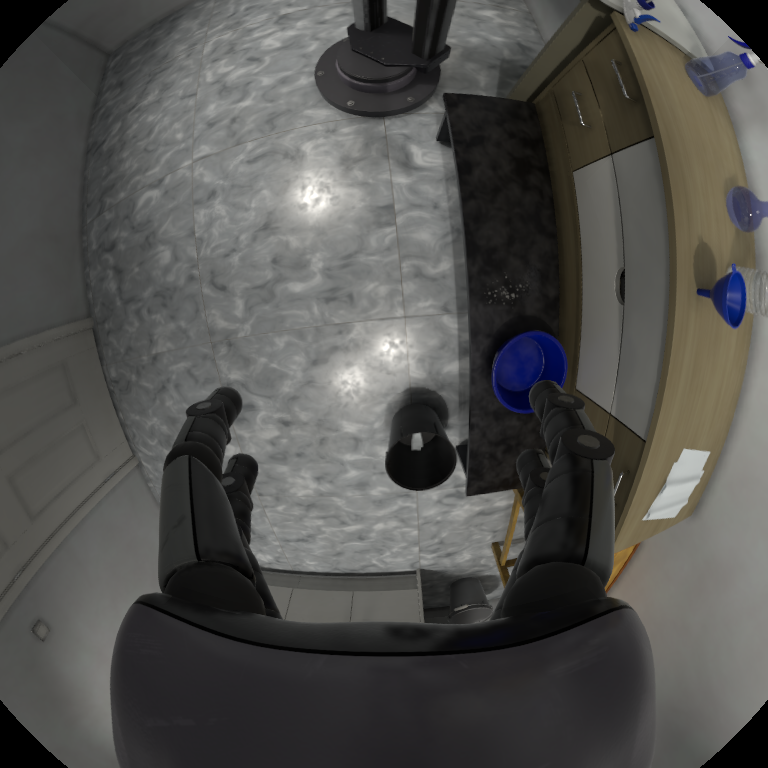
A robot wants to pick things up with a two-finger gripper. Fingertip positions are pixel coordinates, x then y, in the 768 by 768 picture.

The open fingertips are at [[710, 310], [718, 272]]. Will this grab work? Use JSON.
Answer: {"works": false, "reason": "finger_hits_object"}

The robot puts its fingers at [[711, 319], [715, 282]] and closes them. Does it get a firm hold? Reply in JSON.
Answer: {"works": false, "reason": "finger_hits_object"}

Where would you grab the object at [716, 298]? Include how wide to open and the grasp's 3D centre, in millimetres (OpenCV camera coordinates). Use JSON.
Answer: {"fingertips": [[709, 309], [724, 270]], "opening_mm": 86, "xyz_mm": [508, -145, 232]}

